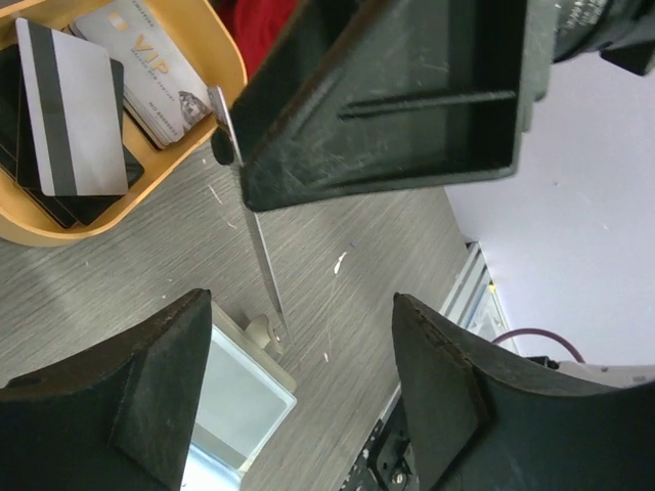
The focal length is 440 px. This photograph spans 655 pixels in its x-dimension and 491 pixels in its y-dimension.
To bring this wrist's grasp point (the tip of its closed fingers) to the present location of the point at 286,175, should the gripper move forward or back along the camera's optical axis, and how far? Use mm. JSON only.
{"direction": "back", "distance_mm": 27}

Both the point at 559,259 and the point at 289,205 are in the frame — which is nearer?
the point at 289,205

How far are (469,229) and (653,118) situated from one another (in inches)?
10.31

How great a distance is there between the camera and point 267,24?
0.35 m

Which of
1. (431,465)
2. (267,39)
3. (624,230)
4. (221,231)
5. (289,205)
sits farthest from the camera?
(624,230)

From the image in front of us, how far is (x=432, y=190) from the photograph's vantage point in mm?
606

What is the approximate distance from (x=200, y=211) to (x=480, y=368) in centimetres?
25.8

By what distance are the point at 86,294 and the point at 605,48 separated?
26.9 centimetres

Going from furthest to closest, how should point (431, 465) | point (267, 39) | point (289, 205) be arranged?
point (267, 39)
point (289, 205)
point (431, 465)

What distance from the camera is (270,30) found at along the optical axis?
361mm

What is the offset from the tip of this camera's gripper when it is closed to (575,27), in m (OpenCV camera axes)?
(0.093, -0.093, 0.003)

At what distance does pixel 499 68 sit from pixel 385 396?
381 mm

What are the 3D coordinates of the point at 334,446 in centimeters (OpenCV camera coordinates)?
(0.5, 17.2, 37.6)

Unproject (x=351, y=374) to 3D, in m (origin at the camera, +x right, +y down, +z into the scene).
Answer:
(0.022, 0.120, 0.409)

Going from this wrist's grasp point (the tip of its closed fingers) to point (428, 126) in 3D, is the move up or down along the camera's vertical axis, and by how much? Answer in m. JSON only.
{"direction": "up", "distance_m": 0.054}

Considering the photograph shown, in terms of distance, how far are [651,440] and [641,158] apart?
61.5 centimetres

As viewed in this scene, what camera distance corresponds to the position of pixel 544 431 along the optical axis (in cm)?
5.5

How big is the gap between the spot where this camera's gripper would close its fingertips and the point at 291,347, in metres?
0.22

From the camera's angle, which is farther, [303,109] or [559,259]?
[559,259]

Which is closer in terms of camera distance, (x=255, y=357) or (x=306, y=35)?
(x=306, y=35)

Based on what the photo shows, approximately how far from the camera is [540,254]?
66.0 cm

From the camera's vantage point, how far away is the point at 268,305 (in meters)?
0.34

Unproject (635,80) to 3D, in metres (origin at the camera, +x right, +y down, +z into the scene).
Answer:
(0.342, -0.184, 0.504)

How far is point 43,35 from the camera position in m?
0.21

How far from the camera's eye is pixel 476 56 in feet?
0.41

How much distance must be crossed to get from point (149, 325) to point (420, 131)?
0.09 metres

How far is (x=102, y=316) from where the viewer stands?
0.799ft
